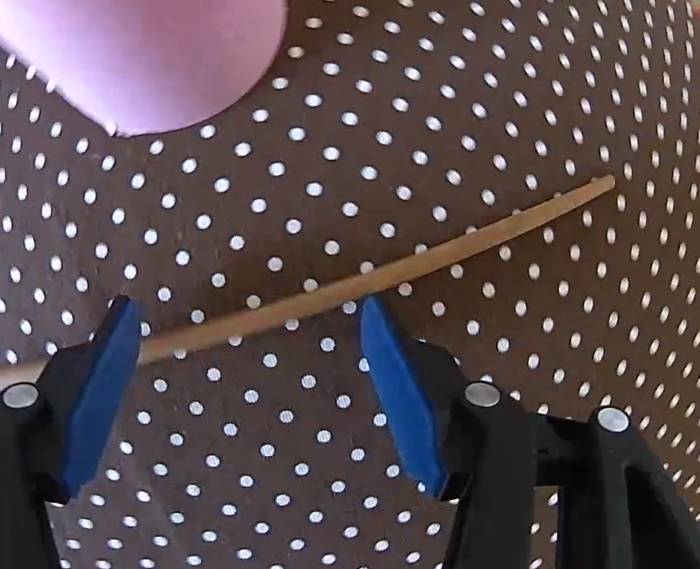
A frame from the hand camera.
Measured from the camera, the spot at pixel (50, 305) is 13.0 centimetres away.
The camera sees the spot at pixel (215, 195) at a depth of 13.6 centimetres.
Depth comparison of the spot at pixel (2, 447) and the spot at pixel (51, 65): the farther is the spot at pixel (51, 65).
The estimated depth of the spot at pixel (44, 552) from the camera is 4.7 centimetres.
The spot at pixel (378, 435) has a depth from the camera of 14.1 centimetres.
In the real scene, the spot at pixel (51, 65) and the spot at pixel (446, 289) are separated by 12.4 centimetres, point to point.
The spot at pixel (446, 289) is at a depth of 14.3 centimetres.
